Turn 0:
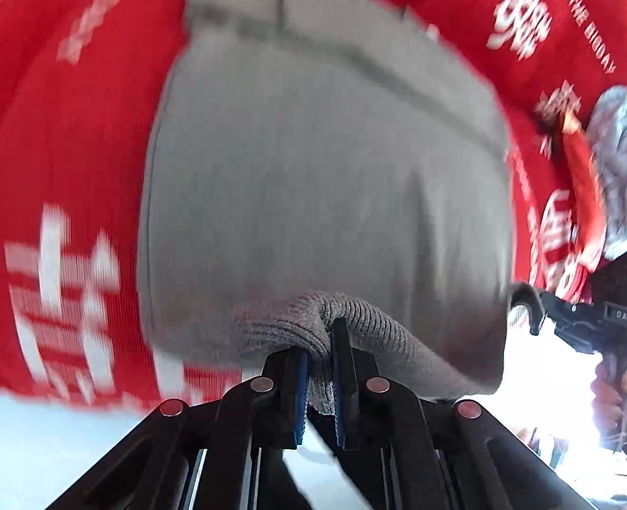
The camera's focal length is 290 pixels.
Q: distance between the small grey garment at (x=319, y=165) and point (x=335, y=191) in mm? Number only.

20

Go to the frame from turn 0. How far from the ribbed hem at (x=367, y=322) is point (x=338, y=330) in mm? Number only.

19

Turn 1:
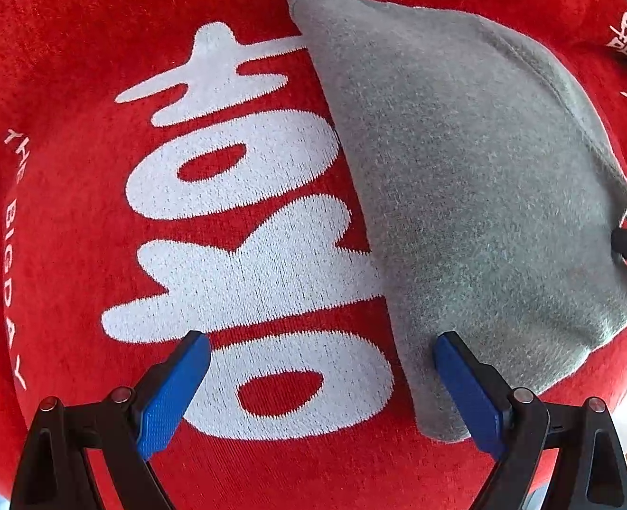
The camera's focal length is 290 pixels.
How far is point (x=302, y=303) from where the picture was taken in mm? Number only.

151

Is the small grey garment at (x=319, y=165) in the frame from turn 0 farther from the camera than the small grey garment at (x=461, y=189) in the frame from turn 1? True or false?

true

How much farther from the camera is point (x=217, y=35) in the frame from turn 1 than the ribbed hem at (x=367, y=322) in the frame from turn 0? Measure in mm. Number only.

67

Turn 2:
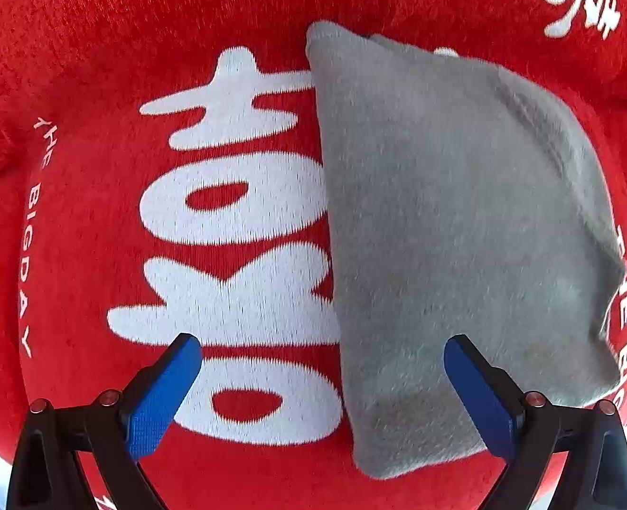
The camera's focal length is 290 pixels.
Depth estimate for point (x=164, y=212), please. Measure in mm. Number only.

194

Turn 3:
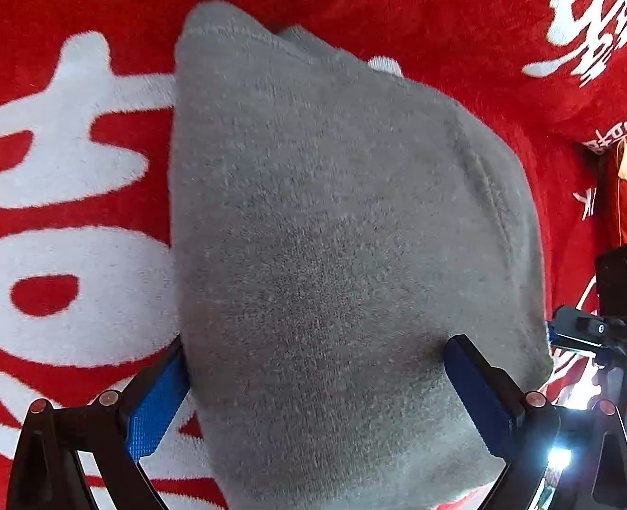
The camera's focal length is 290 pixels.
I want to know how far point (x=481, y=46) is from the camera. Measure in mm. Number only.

136

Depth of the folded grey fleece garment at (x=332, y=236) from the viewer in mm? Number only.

101

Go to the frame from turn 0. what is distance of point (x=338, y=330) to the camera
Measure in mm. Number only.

108

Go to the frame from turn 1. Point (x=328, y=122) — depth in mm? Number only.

172

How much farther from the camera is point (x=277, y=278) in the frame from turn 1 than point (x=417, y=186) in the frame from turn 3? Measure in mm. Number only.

28

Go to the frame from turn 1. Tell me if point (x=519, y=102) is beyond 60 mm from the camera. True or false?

true

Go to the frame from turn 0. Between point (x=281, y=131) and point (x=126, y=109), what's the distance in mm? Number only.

103

